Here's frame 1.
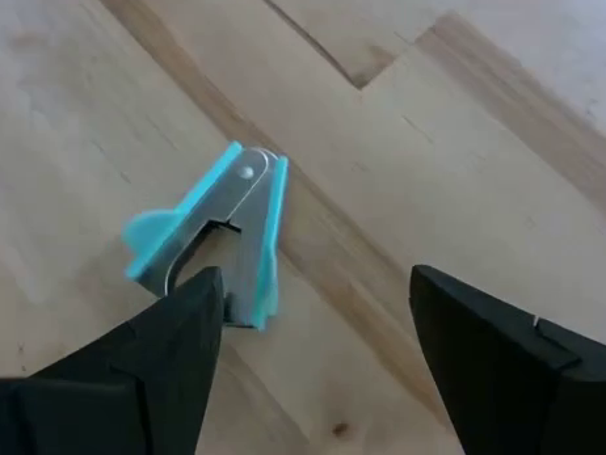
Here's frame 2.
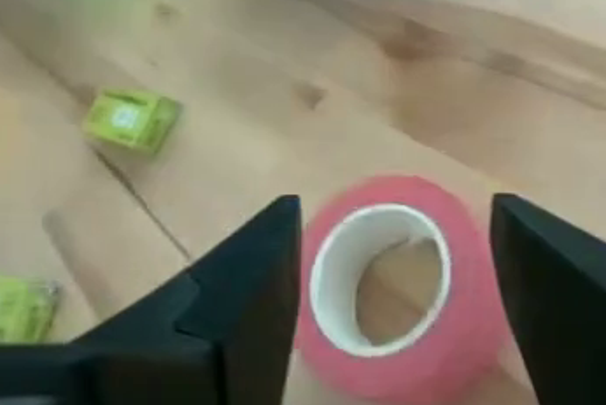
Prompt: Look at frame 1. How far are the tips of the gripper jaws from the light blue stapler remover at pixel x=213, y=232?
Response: 1.7 inches.

